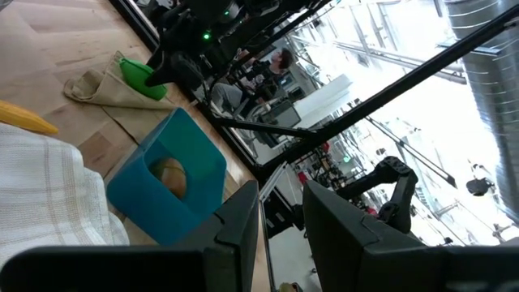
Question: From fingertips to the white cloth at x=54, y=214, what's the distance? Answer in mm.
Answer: Something like 192 mm.

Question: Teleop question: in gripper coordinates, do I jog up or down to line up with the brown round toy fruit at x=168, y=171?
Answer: Shift down.

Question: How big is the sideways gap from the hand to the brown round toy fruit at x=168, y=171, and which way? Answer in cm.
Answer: About 12.8 cm to the left, I think.

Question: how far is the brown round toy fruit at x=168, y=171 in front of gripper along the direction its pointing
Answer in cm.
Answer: Approximately 20.4 cm.

